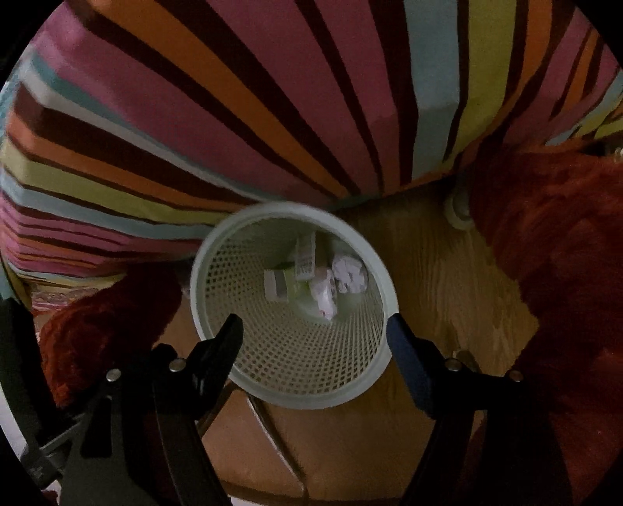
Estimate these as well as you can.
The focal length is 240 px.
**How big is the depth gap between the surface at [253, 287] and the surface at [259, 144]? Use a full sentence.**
From the viewpoint, the surface at [253, 287] is farther than the surface at [259, 144] by approximately 0.248m.

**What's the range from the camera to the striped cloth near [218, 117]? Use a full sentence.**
The estimated depth of the striped cloth near [218, 117] from the camera is 0.099m.

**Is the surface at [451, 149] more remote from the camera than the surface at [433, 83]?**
Yes.

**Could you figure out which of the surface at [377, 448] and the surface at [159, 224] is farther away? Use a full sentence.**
Looking at the surface at [377, 448] and the surface at [159, 224], the one further back is the surface at [377, 448].

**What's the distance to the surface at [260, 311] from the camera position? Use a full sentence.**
The camera depth at the surface at [260, 311] is 0.390m.

